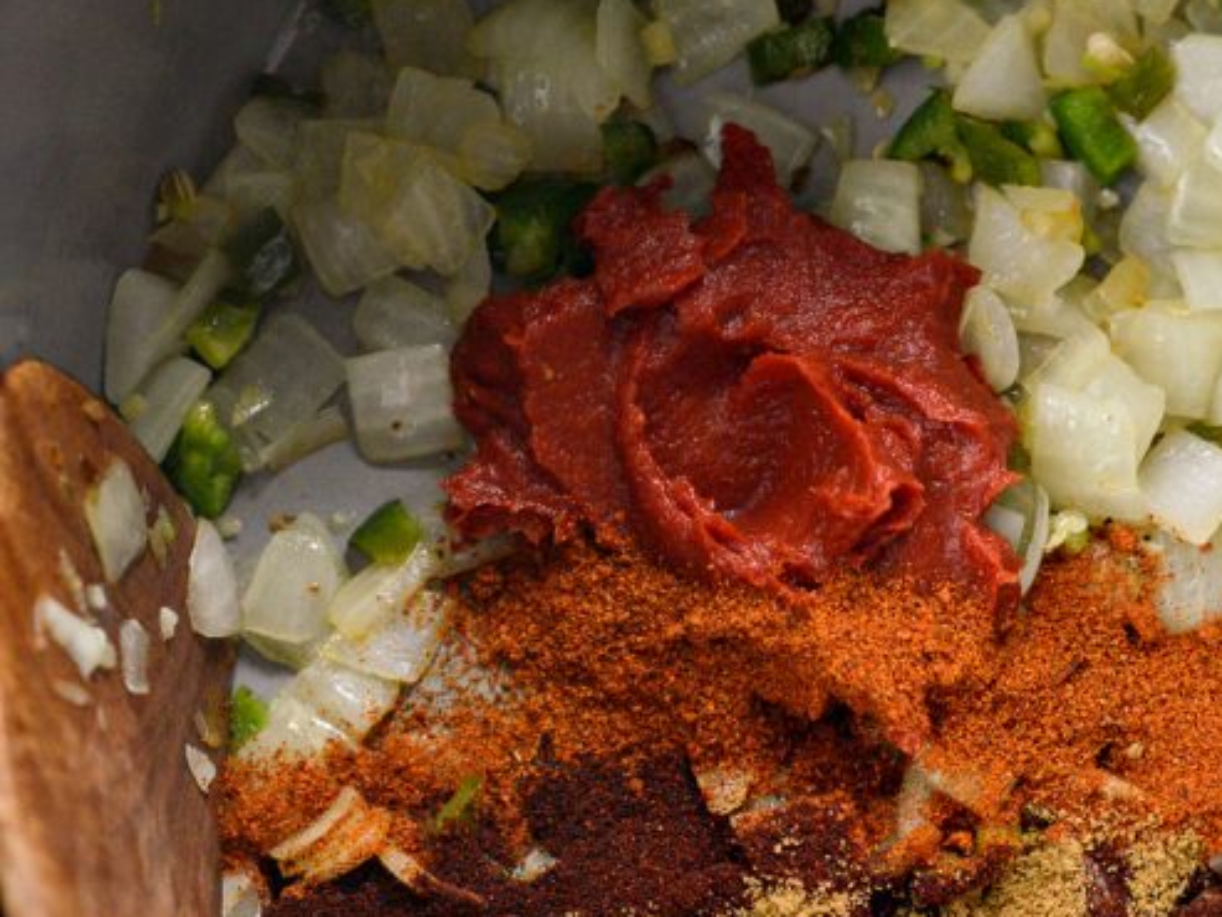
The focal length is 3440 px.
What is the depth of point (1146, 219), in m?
0.419
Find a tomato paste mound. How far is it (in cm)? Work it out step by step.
Location: (739, 397)
Edges: (454, 358), (1010, 439)
Apparent size = sqrt((1010 - 454)^2 + (439 - 358)^2) = 562 px
Real size: about 6.6 cm
Distance from the camera = focal length * real size / apparent size = 3440 * 6.6 / 562 = 40.4 cm
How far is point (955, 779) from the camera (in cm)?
40.6
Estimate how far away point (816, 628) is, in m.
0.403
